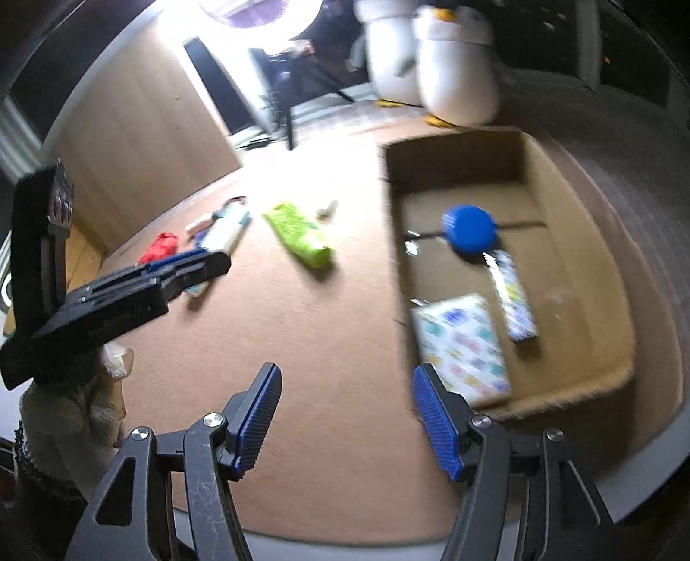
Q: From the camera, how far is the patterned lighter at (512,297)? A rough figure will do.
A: 7 in.
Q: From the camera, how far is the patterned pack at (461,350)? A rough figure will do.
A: 6 in.
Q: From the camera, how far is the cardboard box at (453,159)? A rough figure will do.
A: 10 in.
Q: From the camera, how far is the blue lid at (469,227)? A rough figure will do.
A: 9 in.
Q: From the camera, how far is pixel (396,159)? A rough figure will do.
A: 10 in.
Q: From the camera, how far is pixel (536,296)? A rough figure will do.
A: 7 in.
